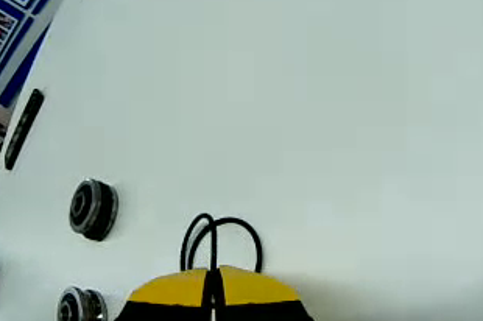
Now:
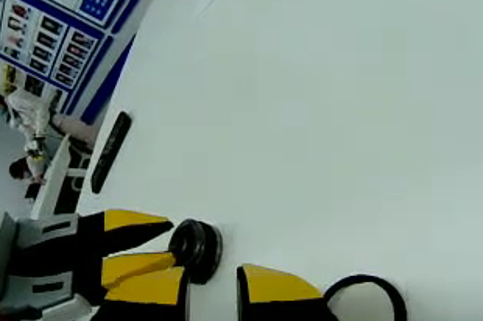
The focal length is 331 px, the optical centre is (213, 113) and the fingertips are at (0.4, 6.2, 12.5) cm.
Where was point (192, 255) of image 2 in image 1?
[88, 213]
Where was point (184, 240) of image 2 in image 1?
[83, 200]
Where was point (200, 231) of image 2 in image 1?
[96, 189]
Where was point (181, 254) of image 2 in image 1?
[79, 215]
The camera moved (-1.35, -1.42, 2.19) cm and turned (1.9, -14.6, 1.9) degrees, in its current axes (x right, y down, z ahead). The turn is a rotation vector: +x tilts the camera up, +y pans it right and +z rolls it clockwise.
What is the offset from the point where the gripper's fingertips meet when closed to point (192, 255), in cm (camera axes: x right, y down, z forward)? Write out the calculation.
Match in image 1: (88, 213)
Lens distortion: noticeable, but triangulation still works here
Corrected for the turn = (88, 213) rotated by (-1.9, 14.6, -1.9) degrees = (180, 221)
Parallax in y = 221 − 255 = -34 px
Pixels from centre = 221 − 113 = 108 px
Depth = (focal length × move down − pixels from centre × move ahead) ÷ parallax = (331 × (-1.42) − 108 × 2.19) ÷ (-34) = (-470.02 − 236.52) ÷ (-34) = -706.54 ÷ (-34) = 20.8 cm
Right of the camera ≈ -1.4 cm
Down from the camera ≈ 9.6 cm
Offset = (right, down, depth) − fingertips = (-1.4, 9.6, 20.8) − (0.4, 6.2, 12.5) = (-1.8, 3.4, 8.3) cm
Is that point where the fingertips would close? no
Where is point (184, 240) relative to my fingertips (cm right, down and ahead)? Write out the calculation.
Match in image 1: (83, 200)
Lens distortion: noticeable, but triangulation still works here
Corrected for the turn = (83, 200) rotated by (-1.9, 14.6, -1.9) degrees = (175, 209)
Parallax in y = 209 − 240 = -31 px
Pixels from centre = 209 − 113 = 96 px
Depth = (focal length × move down − pixels from centre × move ahead) ÷ parallax = (331 × (-1.42) − 96 × 2.19) ÷ (-31) = (-470.02 − 210.24) ÷ (-31) = -680.26 ÷ (-31) = 21.9 cm
Right of the camera ≈ -2.0 cm
Down from the camera ≈ 8.9 cm
Offset = (right, down, depth) − fingertips = (-2.0, 8.9, 21.9) − (0.4, 6.2, 12.5) = (-2.4, 2.7, 9.4) cm
Is that point where the fingertips would close? no
